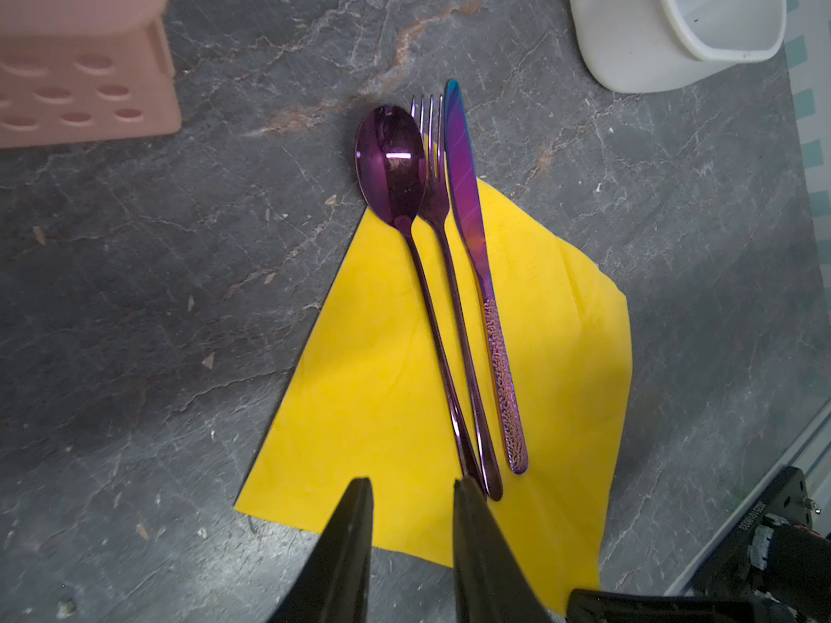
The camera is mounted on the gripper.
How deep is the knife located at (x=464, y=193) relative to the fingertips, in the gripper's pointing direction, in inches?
Roughly 5.8 in

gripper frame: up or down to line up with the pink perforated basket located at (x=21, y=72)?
Up

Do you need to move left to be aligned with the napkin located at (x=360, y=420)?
Yep

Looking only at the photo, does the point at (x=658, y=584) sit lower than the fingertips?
Yep

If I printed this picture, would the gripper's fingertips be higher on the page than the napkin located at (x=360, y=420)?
Nope

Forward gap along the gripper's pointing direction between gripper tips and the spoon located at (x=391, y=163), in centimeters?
Roughly 11.8 cm

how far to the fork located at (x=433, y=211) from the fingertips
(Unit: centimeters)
Roughly 14.3 cm

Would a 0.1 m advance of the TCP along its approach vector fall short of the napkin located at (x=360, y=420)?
Nope

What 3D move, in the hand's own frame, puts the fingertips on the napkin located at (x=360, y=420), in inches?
0.9 in left, then 1.7 in down, then 2.8 in forward

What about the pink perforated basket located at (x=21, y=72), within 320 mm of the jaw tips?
Yep

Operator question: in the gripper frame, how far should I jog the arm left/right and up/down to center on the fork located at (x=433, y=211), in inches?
0.6 in right, then 1.6 in up

